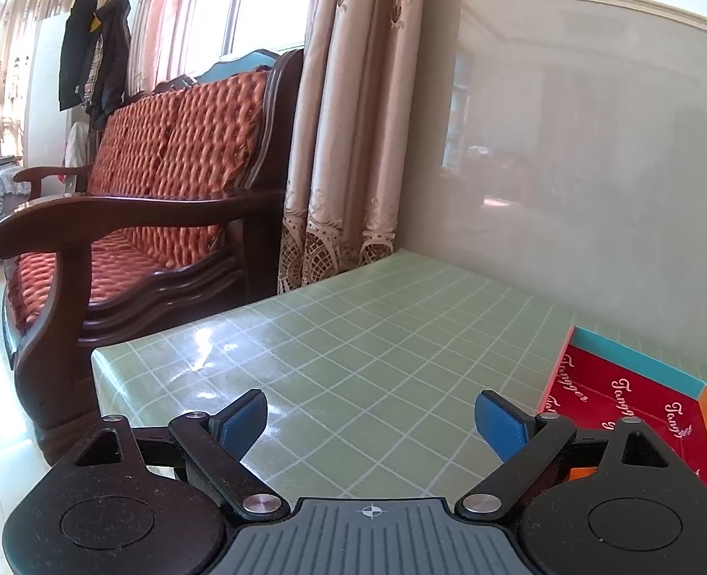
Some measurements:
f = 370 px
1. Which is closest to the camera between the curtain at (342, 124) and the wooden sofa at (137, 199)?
The wooden sofa.
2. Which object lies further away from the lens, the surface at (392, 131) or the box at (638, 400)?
The surface at (392, 131).
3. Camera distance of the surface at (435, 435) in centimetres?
25.2 centimeters.
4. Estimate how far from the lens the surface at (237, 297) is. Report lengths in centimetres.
75.3 centimeters.
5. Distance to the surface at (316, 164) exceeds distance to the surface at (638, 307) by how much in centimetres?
15.4 centimeters.
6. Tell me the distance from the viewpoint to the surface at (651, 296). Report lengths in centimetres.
44.8 centimeters.
